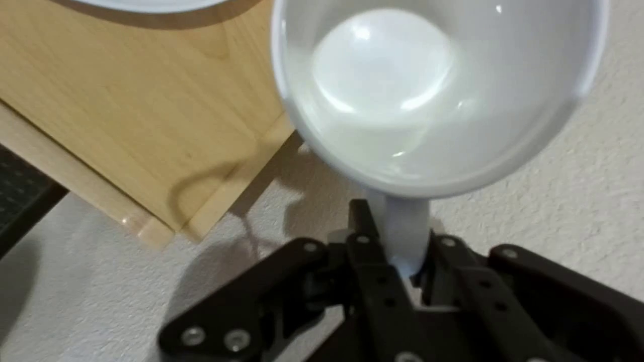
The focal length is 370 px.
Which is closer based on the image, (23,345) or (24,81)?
(24,81)

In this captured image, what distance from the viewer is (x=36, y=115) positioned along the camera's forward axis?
7.62 inches

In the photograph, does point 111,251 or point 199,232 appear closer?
point 199,232

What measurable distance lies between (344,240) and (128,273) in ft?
1.54

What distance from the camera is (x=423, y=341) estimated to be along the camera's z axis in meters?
0.07

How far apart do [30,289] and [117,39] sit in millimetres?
589

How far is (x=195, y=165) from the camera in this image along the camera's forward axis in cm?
25.8

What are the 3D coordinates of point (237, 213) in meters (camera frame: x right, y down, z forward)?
(-0.109, 0.039, 0.473)

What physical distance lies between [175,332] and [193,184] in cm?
19.1

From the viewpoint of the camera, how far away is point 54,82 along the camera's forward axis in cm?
19.5

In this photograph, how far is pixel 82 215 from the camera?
680mm

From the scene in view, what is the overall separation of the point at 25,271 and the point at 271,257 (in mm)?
742

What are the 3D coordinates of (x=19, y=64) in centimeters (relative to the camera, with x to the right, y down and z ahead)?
(-15.0, -5.9, 18.3)

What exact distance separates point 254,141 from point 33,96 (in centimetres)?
13.6

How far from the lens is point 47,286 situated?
58.3 cm

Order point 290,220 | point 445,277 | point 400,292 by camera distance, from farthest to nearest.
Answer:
point 290,220 → point 445,277 → point 400,292

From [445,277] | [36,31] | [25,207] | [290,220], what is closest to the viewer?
[445,277]

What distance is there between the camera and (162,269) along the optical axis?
476mm

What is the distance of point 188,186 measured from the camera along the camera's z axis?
10.21 inches

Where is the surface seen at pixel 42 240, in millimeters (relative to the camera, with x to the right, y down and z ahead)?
(-524, 108, 694)

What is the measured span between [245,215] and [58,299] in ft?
1.09

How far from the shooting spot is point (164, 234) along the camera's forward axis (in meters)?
0.26
